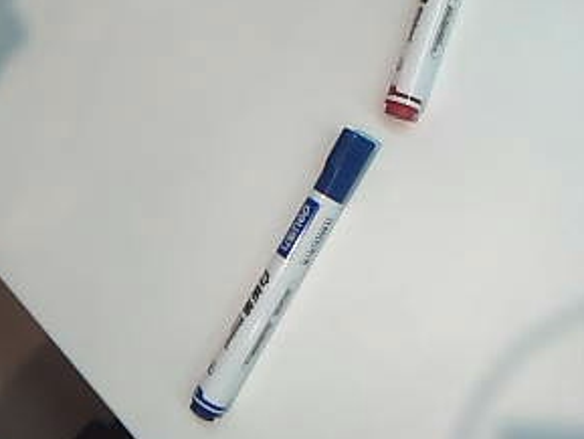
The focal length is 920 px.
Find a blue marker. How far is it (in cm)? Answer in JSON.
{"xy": [352, 152], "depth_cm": 40.2}
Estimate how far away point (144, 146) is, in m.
0.45
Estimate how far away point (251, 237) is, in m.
0.43
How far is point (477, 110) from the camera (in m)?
0.40
